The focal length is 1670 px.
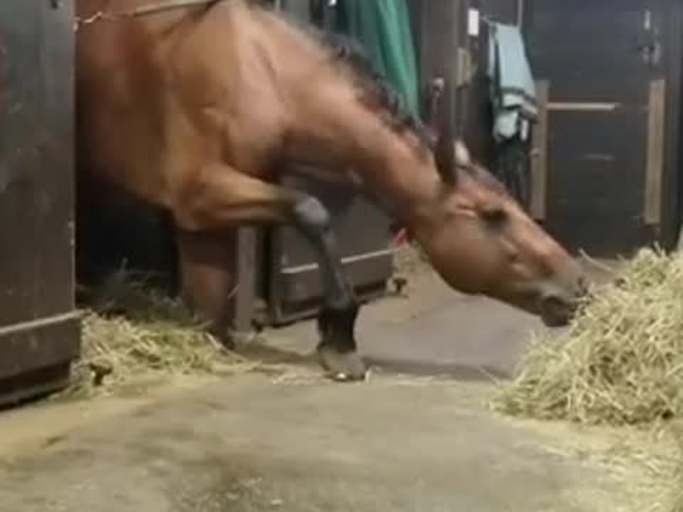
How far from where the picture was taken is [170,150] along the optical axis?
4.82m

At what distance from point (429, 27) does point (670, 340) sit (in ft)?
14.6

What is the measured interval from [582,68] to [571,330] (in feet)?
17.0

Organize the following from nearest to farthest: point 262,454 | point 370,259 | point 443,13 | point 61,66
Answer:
point 262,454, point 61,66, point 370,259, point 443,13

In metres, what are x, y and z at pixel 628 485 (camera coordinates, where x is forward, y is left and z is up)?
(3.12, -0.54, -0.43)

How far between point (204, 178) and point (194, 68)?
317 mm

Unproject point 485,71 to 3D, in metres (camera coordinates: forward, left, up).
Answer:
(8.53, -0.74, 0.94)

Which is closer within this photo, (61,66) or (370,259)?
(61,66)

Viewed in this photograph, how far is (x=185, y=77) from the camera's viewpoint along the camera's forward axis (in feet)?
15.7

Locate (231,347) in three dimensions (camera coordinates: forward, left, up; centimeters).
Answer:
(496, 33, -27)

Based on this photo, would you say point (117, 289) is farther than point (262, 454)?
Yes

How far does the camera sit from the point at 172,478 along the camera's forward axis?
312 centimetres

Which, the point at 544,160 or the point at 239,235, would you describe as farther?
the point at 544,160

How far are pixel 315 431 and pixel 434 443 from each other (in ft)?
0.92

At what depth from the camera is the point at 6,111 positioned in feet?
12.5

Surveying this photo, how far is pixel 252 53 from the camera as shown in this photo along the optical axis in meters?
4.84

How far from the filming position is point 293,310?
5.67 metres

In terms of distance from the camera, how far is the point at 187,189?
4789 millimetres

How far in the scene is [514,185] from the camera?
8727mm

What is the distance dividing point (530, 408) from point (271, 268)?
5.78ft

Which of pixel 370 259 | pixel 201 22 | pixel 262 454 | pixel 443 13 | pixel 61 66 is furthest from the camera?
pixel 443 13

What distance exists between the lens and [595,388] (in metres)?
3.94

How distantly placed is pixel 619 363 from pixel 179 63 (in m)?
1.61
